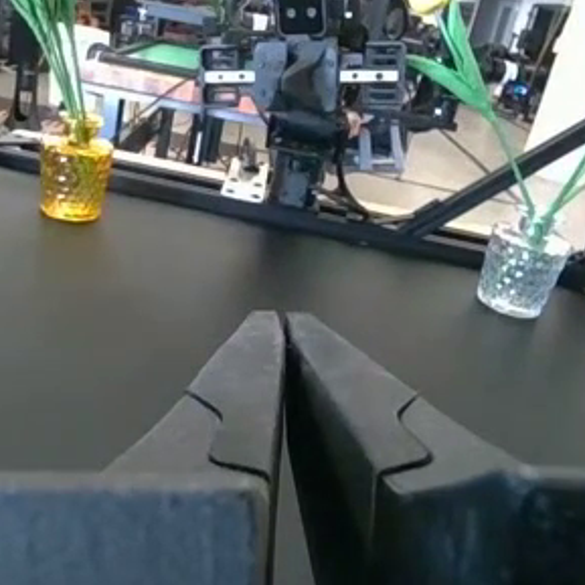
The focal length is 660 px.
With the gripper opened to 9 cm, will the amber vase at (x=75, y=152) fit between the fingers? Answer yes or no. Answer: yes
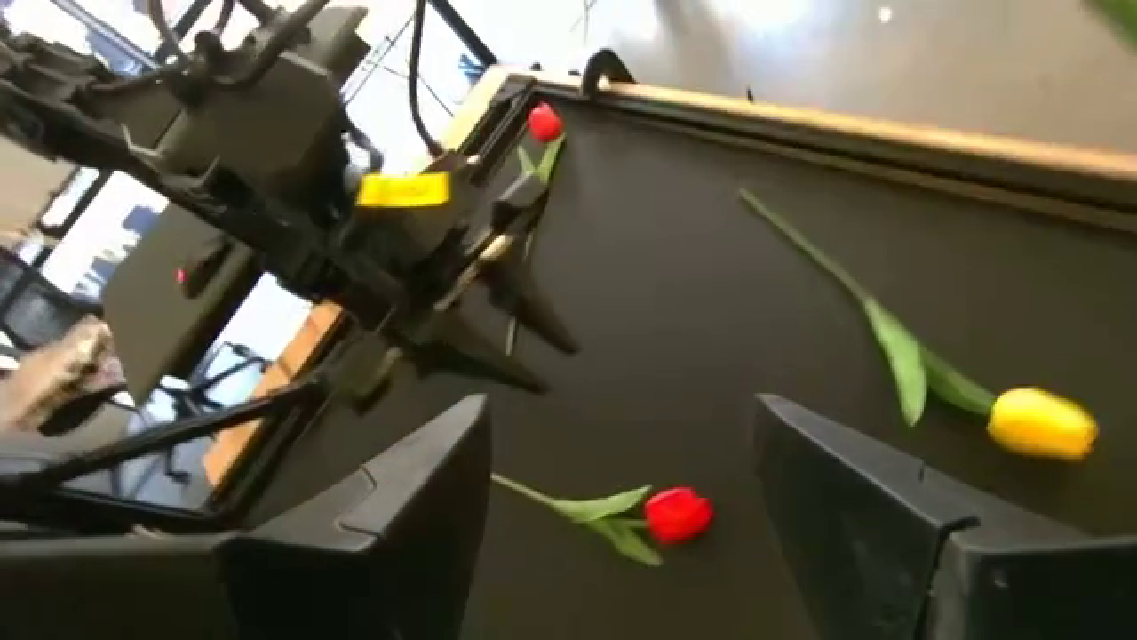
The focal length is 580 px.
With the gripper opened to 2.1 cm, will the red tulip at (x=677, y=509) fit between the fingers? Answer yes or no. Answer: no
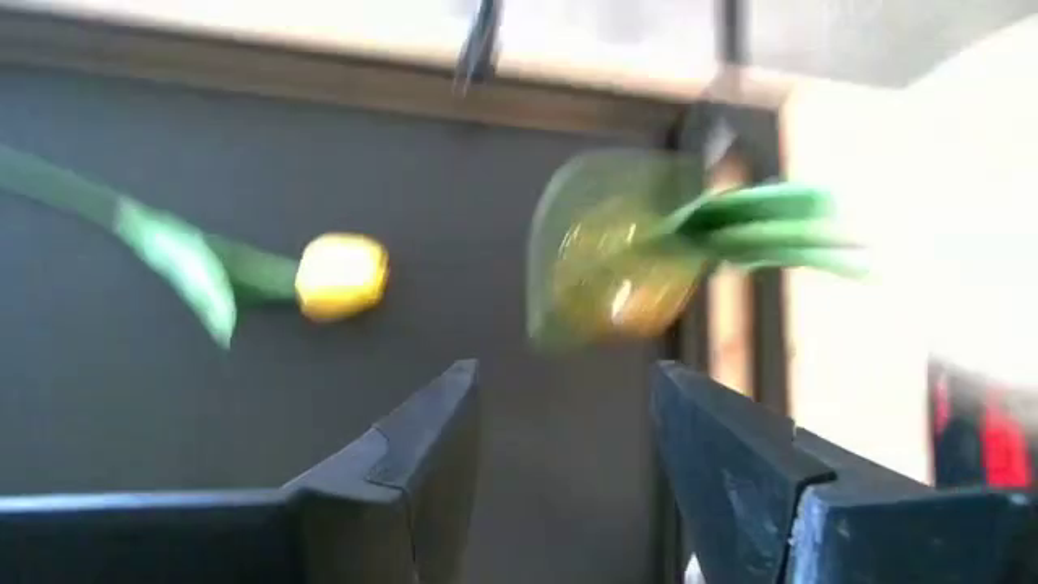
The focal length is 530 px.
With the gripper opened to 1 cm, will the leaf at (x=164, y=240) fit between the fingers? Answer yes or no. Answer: no
